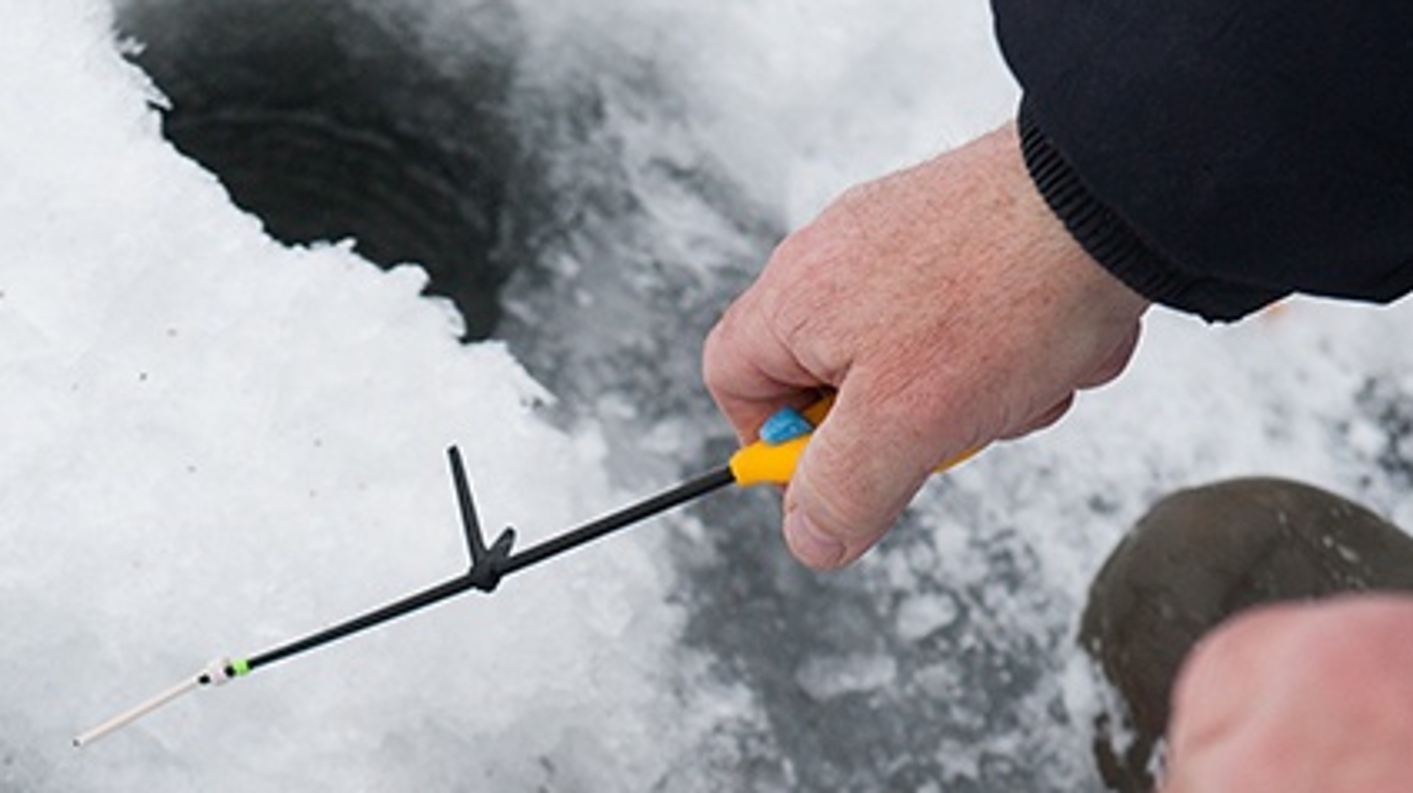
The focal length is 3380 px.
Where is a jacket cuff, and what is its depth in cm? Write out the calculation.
Pixel: (1128, 241)
Edges: (1021, 154), (1231, 321)
Size in pixels = √((1231 − 1021)² + (321 − 154)²) = 268 px
Physical size ≈ 7.3 cm
Depth = focal length × physical size / size in pixels = 3380 × 7.3 / 268 = 92.1 cm
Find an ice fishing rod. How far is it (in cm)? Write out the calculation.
Pixel: (508, 558)
Edges: (81, 738), (834, 404)
Size in pixels = √((834 − 81)² + (738 − 404)²) = 824 px
Physical size ≈ 23.7 cm
Depth = focal length × physical size / size in pixels = 3380 × 23.7 / 824 = 97.2 cm
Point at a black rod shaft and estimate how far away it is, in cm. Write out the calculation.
Pixel: (498, 571)
Edges: (238, 671), (731, 471)
Size in pixels = √((731 − 238)² + (671 − 471)²) = 532 px
Physical size ≈ 16.2 cm
Depth = focal length × physical size / size in pixels = 3380 × 16.2 / 532 = 102.9 cm
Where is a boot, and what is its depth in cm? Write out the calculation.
Pixel: (1224, 581)
Edges: (1098, 664), (1388, 521)
Size in pixels = √((1388 − 1098)² + (664 − 521)²) = 323 px
Physical size ≈ 11.3 cm
Depth = focal length × physical size / size in pixels = 3380 × 11.3 / 323 = 118.2 cm
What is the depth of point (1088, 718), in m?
1.191
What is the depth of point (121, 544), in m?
1.118
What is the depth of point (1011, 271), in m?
0.927
